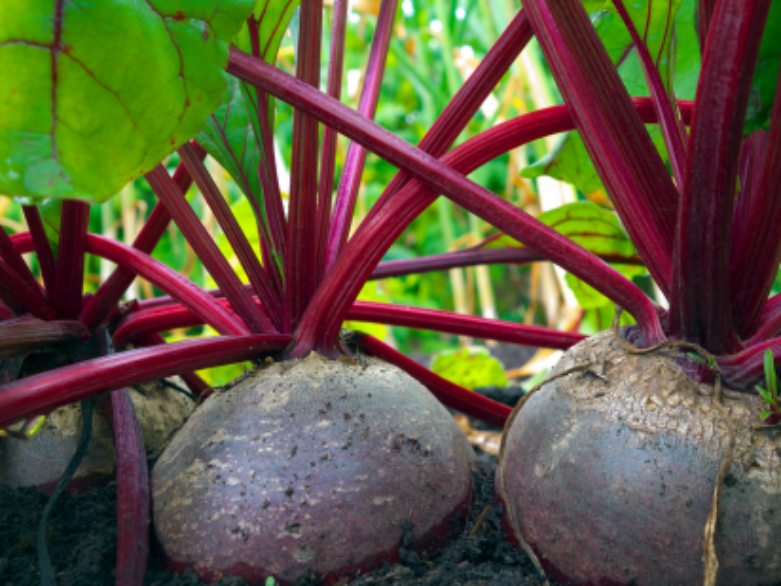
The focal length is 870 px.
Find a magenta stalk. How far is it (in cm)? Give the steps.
Pixel: (364, 313)
Edges: (122, 321), (581, 336)
Apparent span = √((581 − 122)² + (336 − 321)²) = 459 px
Actual span ≈ 15.2 cm
Distance from the camera = focal length × actual span ÷ apparent span = 870 × 15.2 ÷ 459 = 28.8 cm
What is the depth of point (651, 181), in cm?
22.3
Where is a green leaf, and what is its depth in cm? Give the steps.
Pixel: (584, 230)
Edges: (488, 243), (628, 236)
Apparent span = √((628 − 488)² + (243 − 236)²) = 140 px
Actual span ≈ 5.4 cm
Distance from the camera = focal length × actual span ÷ apparent span = 870 × 5.4 ÷ 140 = 33.6 cm
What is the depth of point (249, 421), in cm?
22.7
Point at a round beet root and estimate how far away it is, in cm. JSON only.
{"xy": [660, 484], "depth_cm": 19.9}
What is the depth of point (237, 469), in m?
0.220
